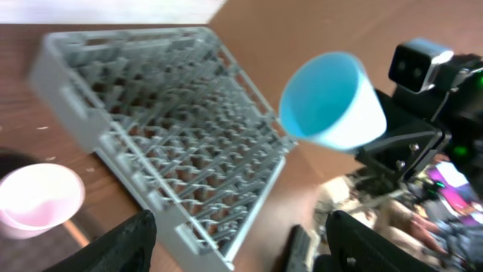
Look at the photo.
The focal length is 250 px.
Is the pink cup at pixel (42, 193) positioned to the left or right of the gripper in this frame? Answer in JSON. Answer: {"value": "left"}
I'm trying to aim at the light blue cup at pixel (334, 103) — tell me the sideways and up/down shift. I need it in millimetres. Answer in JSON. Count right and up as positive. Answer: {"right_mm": 80, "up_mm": 5}
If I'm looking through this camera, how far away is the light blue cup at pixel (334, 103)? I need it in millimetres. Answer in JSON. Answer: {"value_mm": 212}
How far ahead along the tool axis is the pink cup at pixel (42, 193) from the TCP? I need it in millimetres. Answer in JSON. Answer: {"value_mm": 160}
